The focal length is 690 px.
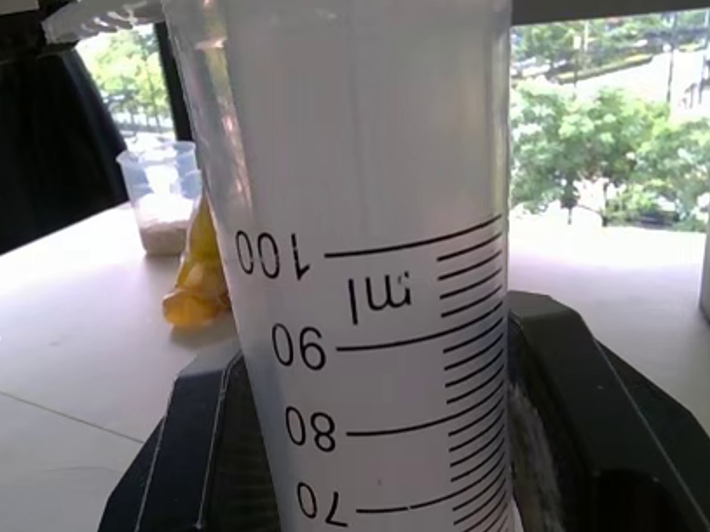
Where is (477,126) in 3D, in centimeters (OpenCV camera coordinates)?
(1.2, -1.4, 7.2)

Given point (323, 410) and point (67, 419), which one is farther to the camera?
point (67, 419)

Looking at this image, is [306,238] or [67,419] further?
[67,419]

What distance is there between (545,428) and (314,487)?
0.092 ft

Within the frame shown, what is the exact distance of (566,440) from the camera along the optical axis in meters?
0.064

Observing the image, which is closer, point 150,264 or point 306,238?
point 306,238

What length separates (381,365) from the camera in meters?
0.073

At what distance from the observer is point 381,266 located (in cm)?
7.0

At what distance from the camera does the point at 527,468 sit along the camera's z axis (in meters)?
0.080

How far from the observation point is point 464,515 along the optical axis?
0.083 metres

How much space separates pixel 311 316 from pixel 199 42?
0.098 feet

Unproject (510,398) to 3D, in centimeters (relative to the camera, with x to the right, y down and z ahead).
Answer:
(1.9, 1.7, 8.6)

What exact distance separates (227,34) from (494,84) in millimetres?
28

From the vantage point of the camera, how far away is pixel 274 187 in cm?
7.0

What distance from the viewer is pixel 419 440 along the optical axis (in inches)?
3.04

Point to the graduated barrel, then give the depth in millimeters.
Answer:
[367, 339], 72 millimeters

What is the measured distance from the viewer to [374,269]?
70 millimetres

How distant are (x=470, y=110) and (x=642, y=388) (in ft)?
0.106
